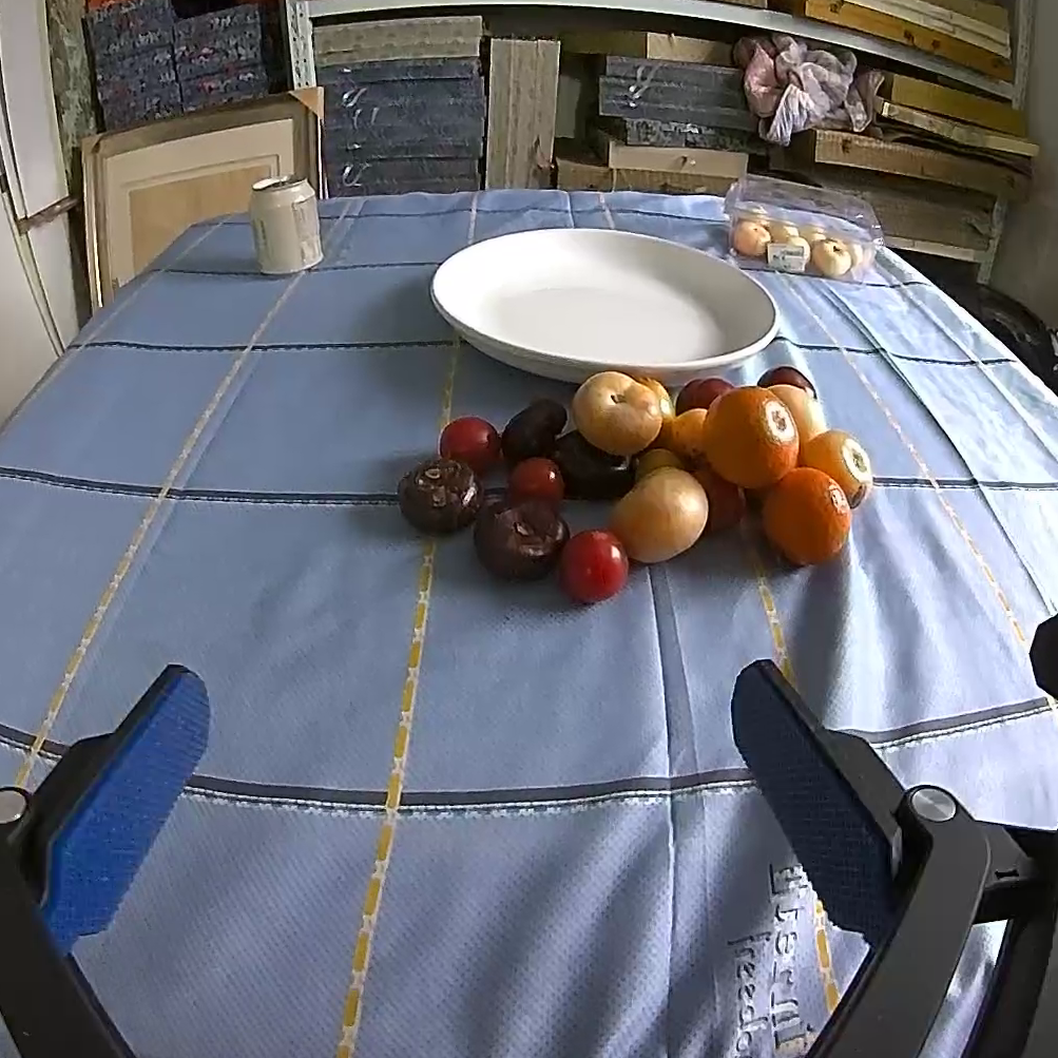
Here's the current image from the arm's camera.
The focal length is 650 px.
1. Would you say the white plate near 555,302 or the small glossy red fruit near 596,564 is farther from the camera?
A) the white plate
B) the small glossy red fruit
A) the white plate
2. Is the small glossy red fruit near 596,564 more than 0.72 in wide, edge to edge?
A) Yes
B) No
A) Yes
